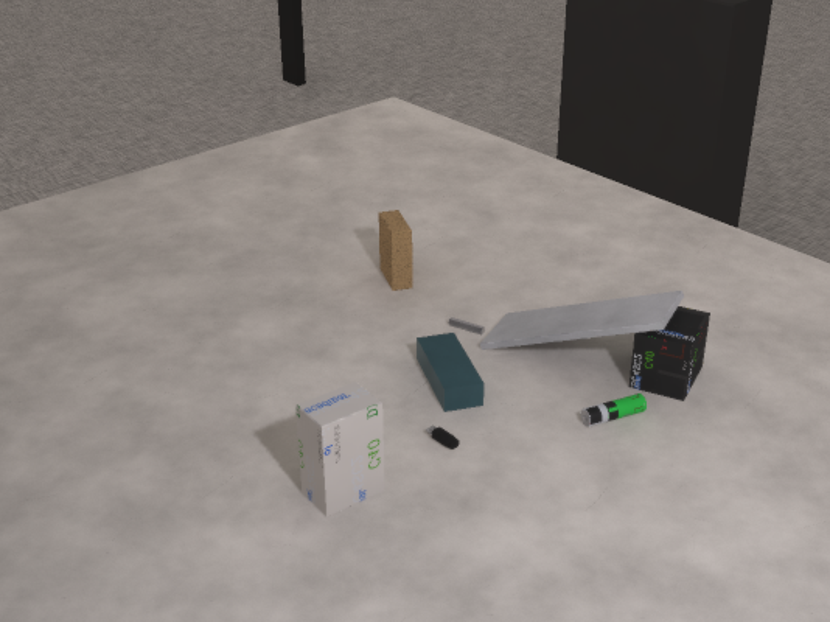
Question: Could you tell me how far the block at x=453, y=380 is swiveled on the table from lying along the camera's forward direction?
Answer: 15 degrees

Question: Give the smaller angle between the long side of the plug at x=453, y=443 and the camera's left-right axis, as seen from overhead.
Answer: 49 degrees

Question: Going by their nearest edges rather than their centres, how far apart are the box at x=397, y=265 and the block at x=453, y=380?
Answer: 118 millimeters

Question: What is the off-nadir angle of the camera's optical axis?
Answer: 60 degrees

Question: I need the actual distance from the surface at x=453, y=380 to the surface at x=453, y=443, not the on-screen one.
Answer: 63 millimeters

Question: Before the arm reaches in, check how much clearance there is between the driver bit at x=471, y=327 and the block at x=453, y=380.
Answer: 37 millimeters

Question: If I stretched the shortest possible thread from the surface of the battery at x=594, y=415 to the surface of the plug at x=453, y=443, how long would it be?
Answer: 97 millimeters

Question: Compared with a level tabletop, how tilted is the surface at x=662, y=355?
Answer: 90 degrees

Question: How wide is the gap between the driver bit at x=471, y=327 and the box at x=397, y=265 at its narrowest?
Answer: 71 millimeters

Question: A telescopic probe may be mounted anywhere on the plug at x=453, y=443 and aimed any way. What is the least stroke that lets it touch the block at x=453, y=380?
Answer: 25 millimeters

